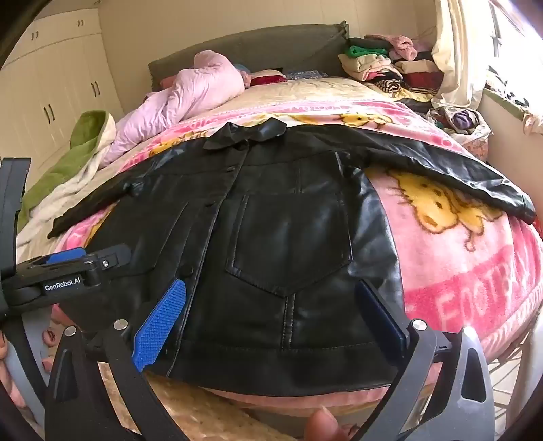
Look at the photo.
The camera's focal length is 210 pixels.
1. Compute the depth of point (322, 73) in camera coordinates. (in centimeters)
Looks like 151.3 centimeters.
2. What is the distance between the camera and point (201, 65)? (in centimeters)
Around 103.2 centimeters.
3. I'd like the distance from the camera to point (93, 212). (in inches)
I'd estimate 14.8 inches.
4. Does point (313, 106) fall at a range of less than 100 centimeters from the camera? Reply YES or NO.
YES.
